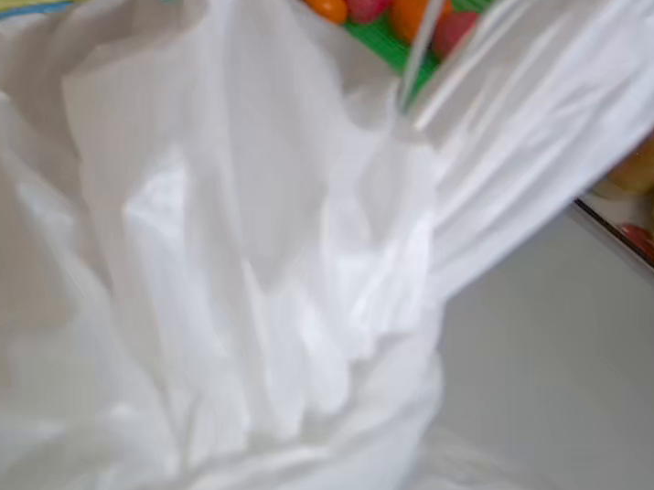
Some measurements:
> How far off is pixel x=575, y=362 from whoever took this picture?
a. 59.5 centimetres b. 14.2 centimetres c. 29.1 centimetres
a
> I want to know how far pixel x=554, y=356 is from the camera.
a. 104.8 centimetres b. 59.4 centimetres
b
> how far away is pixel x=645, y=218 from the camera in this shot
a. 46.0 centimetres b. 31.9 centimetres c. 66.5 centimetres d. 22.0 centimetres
c
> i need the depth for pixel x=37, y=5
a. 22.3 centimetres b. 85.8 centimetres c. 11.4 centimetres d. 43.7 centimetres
a
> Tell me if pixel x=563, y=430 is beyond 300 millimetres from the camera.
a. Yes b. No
a
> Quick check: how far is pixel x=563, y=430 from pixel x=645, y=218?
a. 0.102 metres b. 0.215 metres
b
